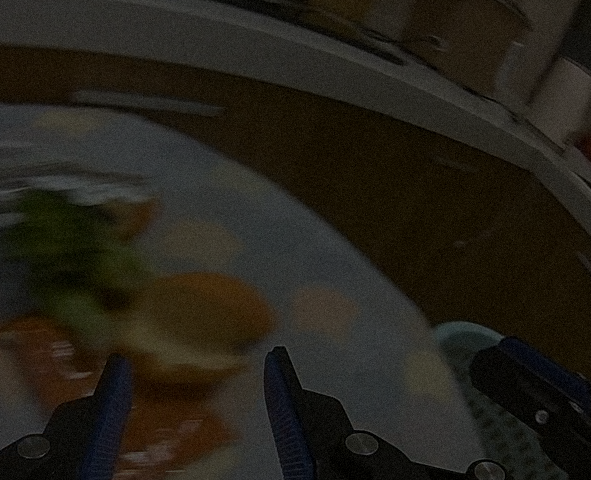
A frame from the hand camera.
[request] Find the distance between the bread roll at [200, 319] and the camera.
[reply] Around 190 millimetres.
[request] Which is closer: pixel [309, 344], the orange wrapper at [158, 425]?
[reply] The orange wrapper at [158, 425] is closer to the camera.
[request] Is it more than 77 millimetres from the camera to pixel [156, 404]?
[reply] yes
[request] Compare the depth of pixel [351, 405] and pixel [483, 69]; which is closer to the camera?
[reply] Pixel [351, 405] is the nearer one.
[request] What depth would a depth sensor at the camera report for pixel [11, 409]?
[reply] Depth: 145 millimetres.
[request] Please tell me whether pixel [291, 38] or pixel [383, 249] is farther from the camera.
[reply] Pixel [383, 249] is deeper.
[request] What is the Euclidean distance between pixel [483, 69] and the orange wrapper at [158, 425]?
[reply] Approximately 920 millimetres.
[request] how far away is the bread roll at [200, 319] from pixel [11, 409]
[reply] Roughly 94 millimetres.
